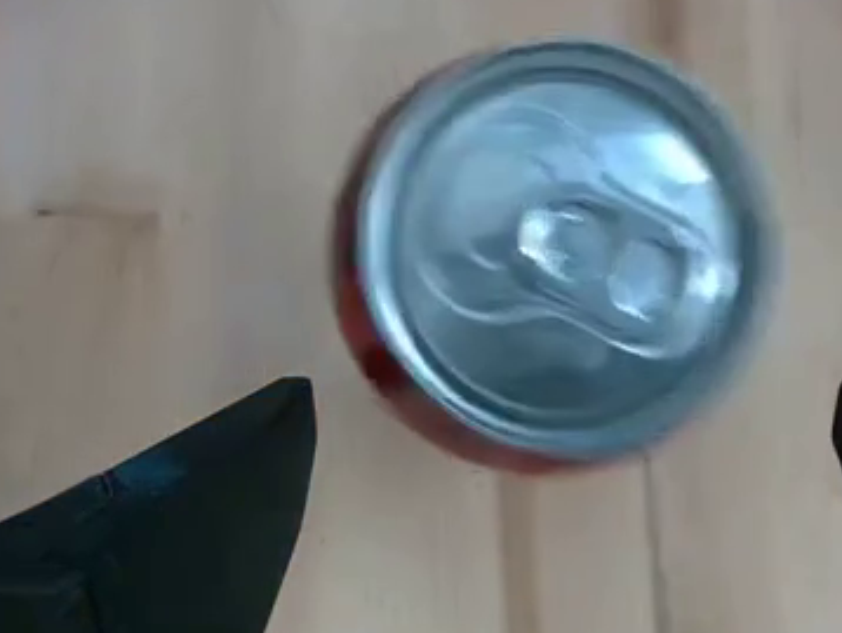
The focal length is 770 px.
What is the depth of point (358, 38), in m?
0.219
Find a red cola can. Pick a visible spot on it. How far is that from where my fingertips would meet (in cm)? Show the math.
Where the fingertips would meet: pixel (594, 417), depth ≈ 10.9 cm
Red cola can: pixel (556, 238), depth ≈ 9.9 cm
Ahead = object depth - fingertip depth = 9.9 - 10.9 = -1.0 cm
Right of the fingertips ≈ -0.6 cm
Down from the fingertips ≈ -2.5 cm
Total distance = sqrt(ahead^2 + right^2 + down^2) = sqrt((-1.0)^2 + (-0.6)^2 + (-2.5)^2) = 2.8 cm
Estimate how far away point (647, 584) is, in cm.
21.7
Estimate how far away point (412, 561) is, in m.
0.209
